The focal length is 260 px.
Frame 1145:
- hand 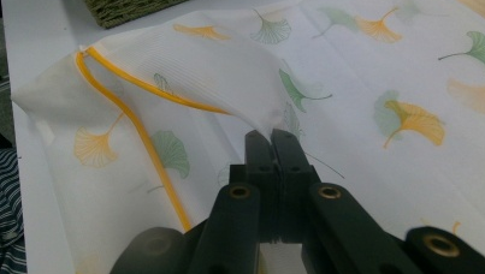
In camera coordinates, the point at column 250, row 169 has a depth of 8.3cm.
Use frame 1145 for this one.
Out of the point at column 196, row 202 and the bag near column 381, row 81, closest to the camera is the point at column 196, row 202.
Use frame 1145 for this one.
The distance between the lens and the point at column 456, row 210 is 19.1cm.
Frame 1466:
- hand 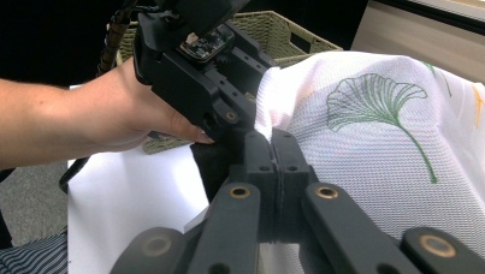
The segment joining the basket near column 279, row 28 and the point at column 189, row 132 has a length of 55.1cm.
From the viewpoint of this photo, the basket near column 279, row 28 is 63.7cm away.
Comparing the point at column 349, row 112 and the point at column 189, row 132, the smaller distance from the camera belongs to the point at column 349, row 112.
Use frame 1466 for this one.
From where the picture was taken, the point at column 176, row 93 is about 14.8cm away.
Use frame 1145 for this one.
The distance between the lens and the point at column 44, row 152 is 24.2cm.
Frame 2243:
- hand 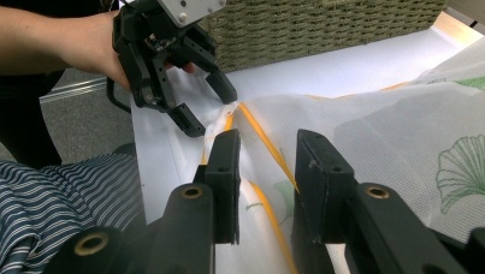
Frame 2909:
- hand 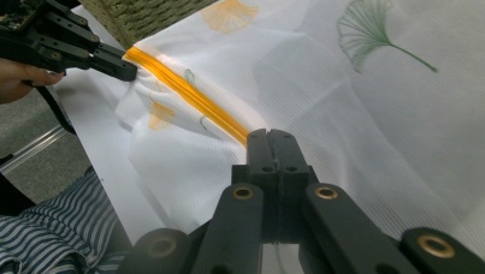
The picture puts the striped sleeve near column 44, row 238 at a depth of 29.0cm.
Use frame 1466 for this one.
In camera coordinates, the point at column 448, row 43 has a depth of 118.3cm.
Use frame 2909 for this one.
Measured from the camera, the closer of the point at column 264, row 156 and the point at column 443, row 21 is the point at column 264, row 156.
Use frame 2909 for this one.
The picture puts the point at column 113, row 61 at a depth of 26.5cm.
